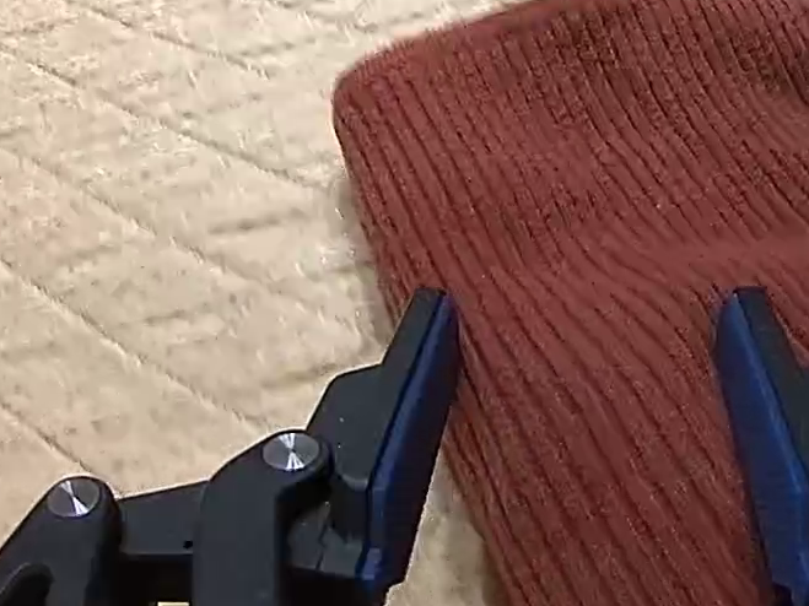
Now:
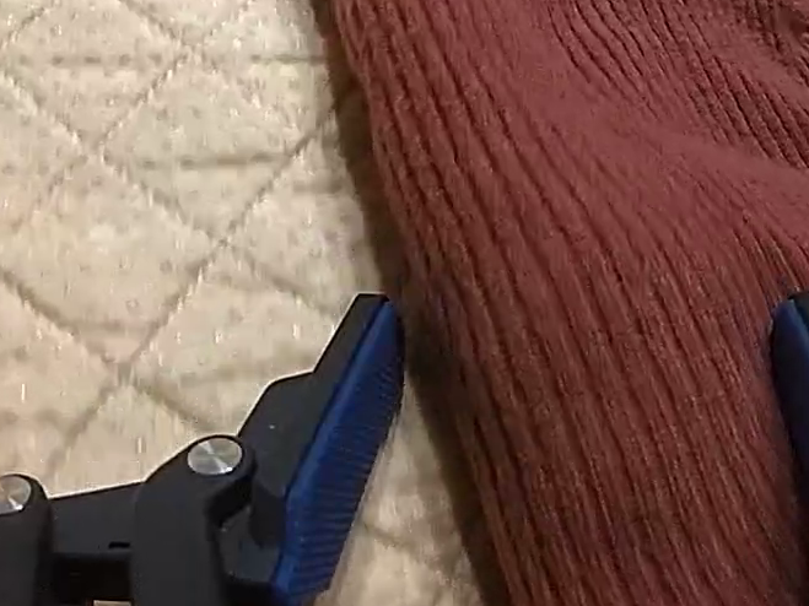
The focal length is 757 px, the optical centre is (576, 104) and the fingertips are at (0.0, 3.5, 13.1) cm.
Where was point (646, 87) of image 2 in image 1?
[666, 199]
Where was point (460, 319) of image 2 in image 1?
[480, 501]
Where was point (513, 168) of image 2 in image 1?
[512, 334]
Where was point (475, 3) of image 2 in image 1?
[479, 171]
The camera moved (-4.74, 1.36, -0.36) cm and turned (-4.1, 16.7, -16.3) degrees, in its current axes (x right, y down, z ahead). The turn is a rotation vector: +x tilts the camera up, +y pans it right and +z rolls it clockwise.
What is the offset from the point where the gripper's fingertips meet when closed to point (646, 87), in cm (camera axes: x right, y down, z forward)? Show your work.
Same point in image 1: (666, 199)
Lens distortion: small
Without the rotation = (666, 199) rotated by (4.1, -16.7, 16.3) degrees = (424, 136)
Shift in x = 424 − 646 = -222 px
Pixels from centre = 424 − 576 = -152 px
Depth = (focal length × move right − pixels from centre × move ahead) ÷ shift = (757 × (-4.74) − (-152) × (-0.36)) ÷ (-222) = (-3588.18 − 54.72) ÷ (-222) = -3642.9 ÷ (-222) = 16.4 cm
Right of the camera = (x − centre x) × depth ÷ focal length = (646 − 576) × 16.4 ÷ 757 = 1.5 cm
Down from the camera = (y − centre y) × depth ÷ focal length = (87 − 104) × 16.4 ÷ 757 = -0.4 cm
From the fingertips = (right, down, depth) − fingertips = (1.5, -0.4, 16.4) − (0.0, 3.5, 13.1) = (1.5, -3.9, 3.3) cm
Between the fingers? no
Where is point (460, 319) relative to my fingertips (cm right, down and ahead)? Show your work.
Same point in image 1: (480, 501)
Lens distortion: noticeable, but triangulation still works here
Without the rotation = (480, 501) rotated by (4.1, -16.7, 16.3) degrees = (138, 394)
Shift in x = 138 − 460 = -322 px
Pixels from centre = 138 − 576 = -438 px
Depth = (focal length × move right − pixels from centre × move ahead) ÷ shift = (757 × (-4.74) − (-438) × (-0.36)) ÷ (-322) = (-3588.18 − 157.68) ÷ (-322) = -3745.86 ÷ (-322) = 11.6 cm
Right of the camera = (x − centre x) × depth ÷ focal length = (460 − 576) × 11.6 ÷ 757 = -1.8 cm
Down from the camera = (y − centre y) × depth ÷ focal length = (319 − 104) × 11.6 ÷ 757 = 3.3 cm
From the fingertips = (right, down, depth) − fingertips = (-1.8, 3.3, 11.6) − (0.0, 3.5, 13.1) = (-1.8, -0.2, -1.5) cm
Between the fingers? yes
